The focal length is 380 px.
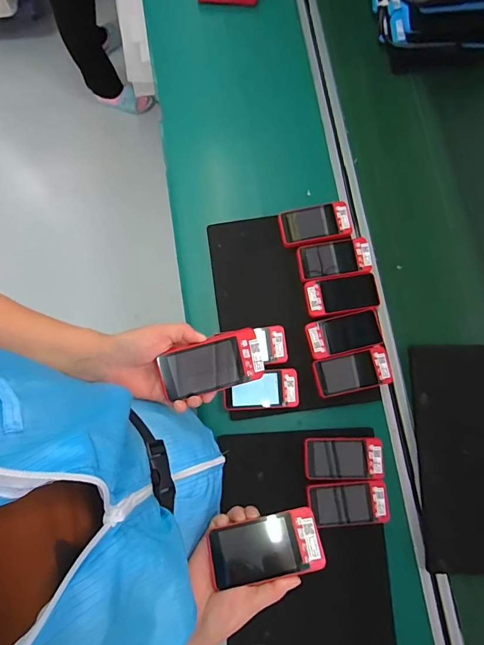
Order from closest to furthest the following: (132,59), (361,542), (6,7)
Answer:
(361,542) → (132,59) → (6,7)

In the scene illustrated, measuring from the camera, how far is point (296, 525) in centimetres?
40.2

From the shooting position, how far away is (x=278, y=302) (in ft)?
2.126

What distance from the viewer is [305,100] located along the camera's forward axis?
85.6 cm

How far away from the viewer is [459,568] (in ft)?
1.813

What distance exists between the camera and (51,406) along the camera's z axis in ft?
0.901

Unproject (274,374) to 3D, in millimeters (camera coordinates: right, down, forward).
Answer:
(53, 85, 614)

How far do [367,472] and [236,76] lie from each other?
0.811 metres

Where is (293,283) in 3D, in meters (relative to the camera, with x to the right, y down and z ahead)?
(0.087, -0.064, 0.657)

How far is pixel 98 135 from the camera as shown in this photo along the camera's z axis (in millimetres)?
1718

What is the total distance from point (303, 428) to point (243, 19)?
82.2cm

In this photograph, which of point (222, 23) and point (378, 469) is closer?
point (378, 469)

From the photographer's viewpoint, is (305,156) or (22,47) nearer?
(305,156)

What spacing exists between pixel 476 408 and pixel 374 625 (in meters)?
0.366

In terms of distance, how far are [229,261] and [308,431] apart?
31.8cm

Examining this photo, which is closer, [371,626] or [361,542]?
[371,626]

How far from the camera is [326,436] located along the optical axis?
2.005 ft

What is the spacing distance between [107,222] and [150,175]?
12.57 inches

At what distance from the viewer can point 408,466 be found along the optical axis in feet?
2.024

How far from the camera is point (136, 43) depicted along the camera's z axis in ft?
3.809

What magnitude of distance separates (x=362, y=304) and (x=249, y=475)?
13.06 inches

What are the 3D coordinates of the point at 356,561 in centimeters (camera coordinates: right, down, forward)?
(19.0, 39.8, 61.4)

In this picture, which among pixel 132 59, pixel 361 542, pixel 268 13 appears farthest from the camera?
pixel 132 59
